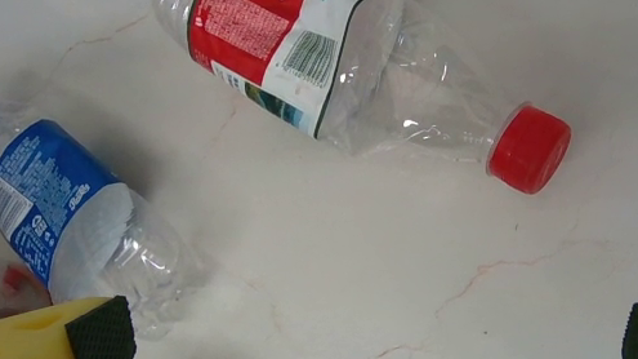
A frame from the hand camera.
<question>Consider two claims. First: the red cap at 530,150 is farther from the lens than the barcode at 8,205. Second: the barcode at 8,205 is farther from the lens than the red cap at 530,150. Which one is wrong, the second claim or the first claim?</question>
<answer>The first claim</answer>
<question>Sorting the red-and-white label at 272,12 and the red cap at 530,150 by pixel row counted from the top, largest first, which ends up first in the list: the red-and-white label at 272,12 or the red cap at 530,150?</question>
<answer>The red cap</answer>
<question>A robot ignoring depth compares the image sizes of the barcode at 8,205 and the red cap at 530,150. Would it overestimate or underestimate the true size of the barcode at 8,205 relative to the red cap at 530,150?</question>
<answer>Underestimate</answer>
<question>In top-left-origin pixel coordinates, is the y of the red-and-white label at 272,12 minus the y of the barcode at 8,205 negative or positive?</question>
<answer>Negative</answer>
<question>Could a small leftward step, from the camera's view, help line the gripper up with the barcode at 8,205?</question>
<answer>Yes</answer>
<question>If the gripper's shell got scuffed by the barcode at 8,205, which side, left or right in the camera's view, would the scuff least likely be on?</question>
<answer>Right</answer>
